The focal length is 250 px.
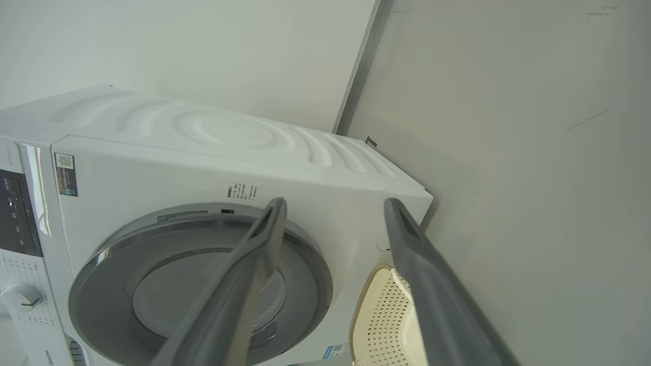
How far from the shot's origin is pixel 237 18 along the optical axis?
728 millimetres

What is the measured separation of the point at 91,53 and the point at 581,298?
1173 mm

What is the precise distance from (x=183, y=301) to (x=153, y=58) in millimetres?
680

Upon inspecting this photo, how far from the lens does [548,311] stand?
1.115ft

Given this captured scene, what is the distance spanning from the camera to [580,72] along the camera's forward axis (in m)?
0.352

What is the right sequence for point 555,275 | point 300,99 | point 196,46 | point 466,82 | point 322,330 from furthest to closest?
point 300,99
point 196,46
point 322,330
point 466,82
point 555,275

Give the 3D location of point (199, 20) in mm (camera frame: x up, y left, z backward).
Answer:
(466, 360, -706)

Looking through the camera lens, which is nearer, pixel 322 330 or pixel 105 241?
pixel 105 241

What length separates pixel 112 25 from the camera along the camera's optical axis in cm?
65.2

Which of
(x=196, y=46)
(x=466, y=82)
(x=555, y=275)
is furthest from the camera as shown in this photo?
(x=196, y=46)

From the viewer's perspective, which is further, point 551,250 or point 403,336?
point 403,336

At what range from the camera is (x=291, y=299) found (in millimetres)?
523

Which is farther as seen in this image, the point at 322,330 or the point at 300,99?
the point at 300,99

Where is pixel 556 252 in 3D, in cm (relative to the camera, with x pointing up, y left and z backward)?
(-10.3, -33.3, -34.3)

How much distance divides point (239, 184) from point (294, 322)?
33.9 cm

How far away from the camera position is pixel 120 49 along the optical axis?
683 mm

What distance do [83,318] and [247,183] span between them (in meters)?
0.326

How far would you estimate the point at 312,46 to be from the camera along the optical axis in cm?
82.4

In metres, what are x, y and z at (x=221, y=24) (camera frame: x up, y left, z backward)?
(0.464, 0.303, -0.725)

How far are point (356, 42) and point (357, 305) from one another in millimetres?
819

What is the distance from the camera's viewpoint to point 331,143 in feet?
2.225

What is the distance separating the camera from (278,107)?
891mm

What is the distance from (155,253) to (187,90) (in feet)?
1.951
